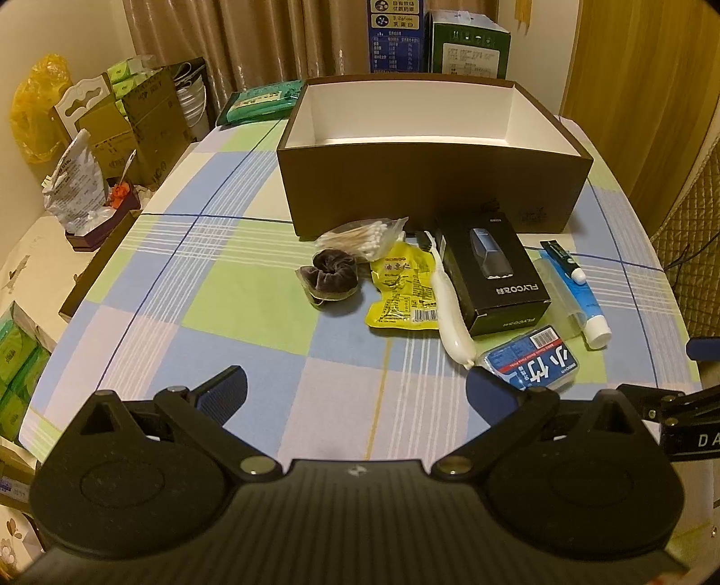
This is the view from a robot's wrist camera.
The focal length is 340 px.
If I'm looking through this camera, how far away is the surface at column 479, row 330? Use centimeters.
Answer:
28.5 centimeters
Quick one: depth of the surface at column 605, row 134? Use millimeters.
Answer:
592 millimeters
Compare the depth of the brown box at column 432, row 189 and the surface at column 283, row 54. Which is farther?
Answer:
The surface at column 283, row 54
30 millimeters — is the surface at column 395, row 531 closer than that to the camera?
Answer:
No
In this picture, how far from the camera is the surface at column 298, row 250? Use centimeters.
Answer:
38.2 centimeters
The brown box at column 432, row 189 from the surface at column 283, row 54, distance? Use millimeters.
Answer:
1417 millimeters
